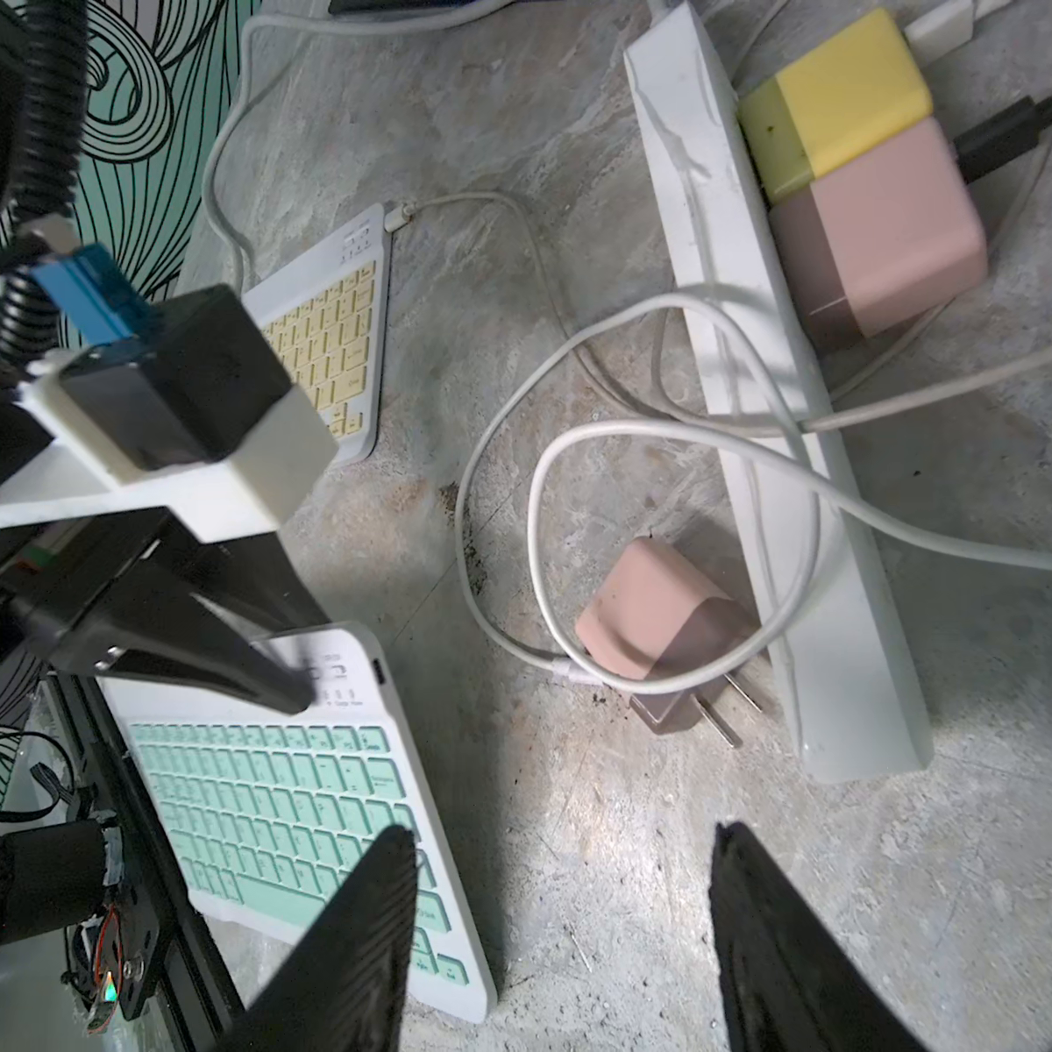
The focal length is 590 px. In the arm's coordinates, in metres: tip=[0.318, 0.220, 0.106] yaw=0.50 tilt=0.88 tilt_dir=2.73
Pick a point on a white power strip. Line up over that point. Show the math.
White power strip: pixel (848, 685)
Where the gripper would land: (763, 762)
Gap right in the image ≈ 0.033 m
Gap up in the image ≈ 0.024 m
Image right, in the arm's axes = (cos(yaw), sin(yaw)) = (cos(0.50), sin(0.50)) = (0.878, 0.479)
Image up, in the arm's axes = (-sin(yaw), cos(yaw)) = (-0.479, 0.878)
Move = gap right · image right + gap up · image up = 0.033 · (0.878, 0.479) + 0.024 · (-0.479, 0.878) = (0.017, 0.037) m
Goal = tip + move = (0.318, 0.220) + (0.017, 0.037) = (0.335, 0.257) m
Length of the move = √(0.017² + 0.037²) = 0.041 m
Lined up already (within 0.02 m)? 0.041 ≥ 0.02, so no
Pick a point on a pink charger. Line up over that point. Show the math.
Pink charger: pixel (877, 231)
Where the gripper would land: (763, 762)
Gap right in the image ≈ 0.046 m
Gap up in the image ≈ 0.133 m
Image right, in the arm's axes = (cos(yaw), sin(yaw)) = (cos(0.50), sin(0.50)) = (0.878, 0.479)
Image up, in the arm's axes = (-sin(yaw), cos(yaw)) = (-0.479, 0.878)
Move = gap right · image right + gap up · image up = 0.046 · (0.878, 0.479) + 0.133 · (-0.479, 0.878) = (-0.023, 0.139) m
Goal = tip + move = (0.318, 0.220) + (-0.023, 0.139) = (0.295, 0.359) m
Length of the move = √((-0.023)² + 0.139²) = 0.141 m
Lined up already (within 0.02 m)? 0.141 ≥ 0.02, so no
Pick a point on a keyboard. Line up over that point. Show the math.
Keyboard: pixel (275, 794)
Where the gripper would land: (763, 762)
Gap right in the image ≈ -0.210 m
Gap up in the image ≈ -0.032 m
Image right, in the arm's axes = (cos(yaw), sin(yaw)) = (cos(0.50), sin(0.50)) = (0.878, 0.479)
Image up, in the arm's axes = (-sin(yaw), cos(yaw)) = (-0.479, 0.878)
Move = gap right · image right + gap up · image up = -0.210 · (0.878, 0.479) + (-0.032) · (-0.479, 0.878) = (-0.169, -0.129) m
Goal = tip + move = (0.318, 0.220) + (-0.169, -0.129) = (0.149, 0.091) m
Length of the move = √((-0.169)² + (-0.129)²) = 0.213 m
Lined up already (within 0.02 m)? 0.213 ≥ 0.02, so no
